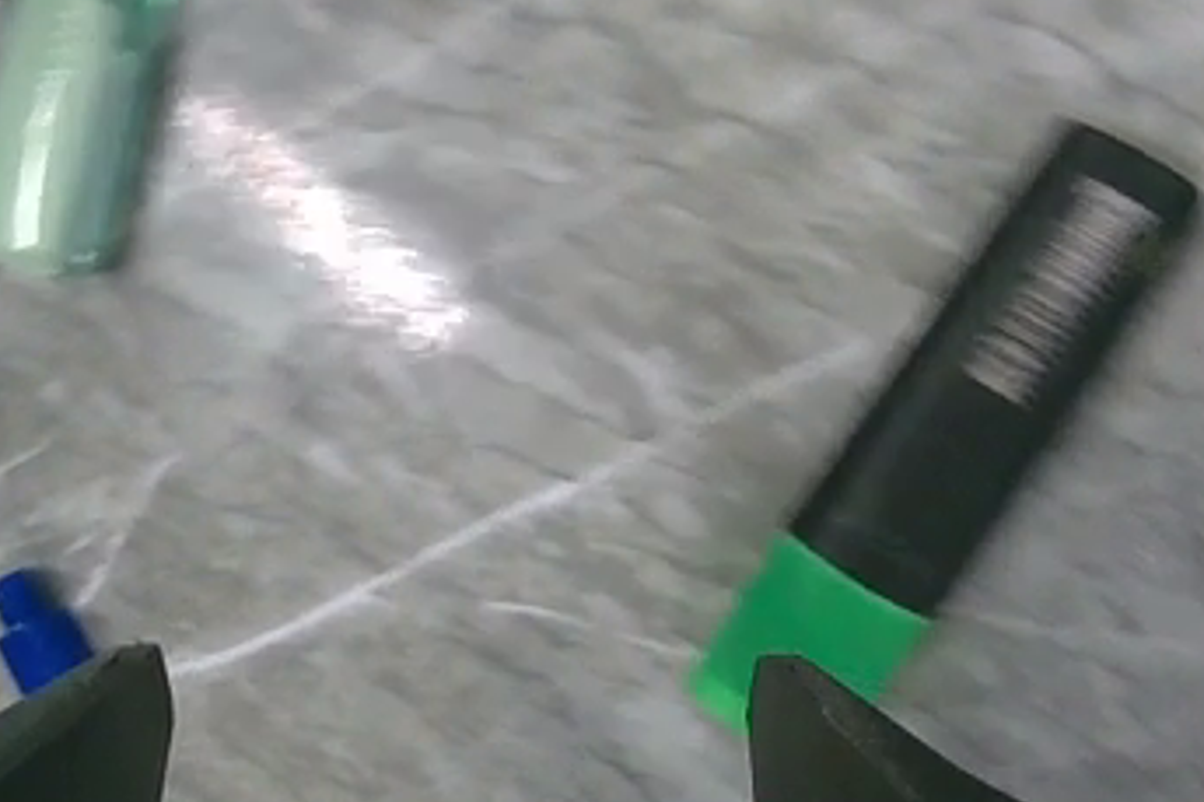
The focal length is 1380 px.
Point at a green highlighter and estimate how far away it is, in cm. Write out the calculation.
Location: (936, 464)
Opposite edges: (880, 398), (1016, 490)
Size in the image = √((1016 − 880)² + (490 − 398)²) = 164 px
Actual size ≈ 2.4 cm
Depth = focal length × actual size / size in the image = 1380 × 2.4 / 164 = 20.2 cm
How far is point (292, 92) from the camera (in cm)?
23.4
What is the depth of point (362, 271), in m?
0.238
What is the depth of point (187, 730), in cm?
26.9
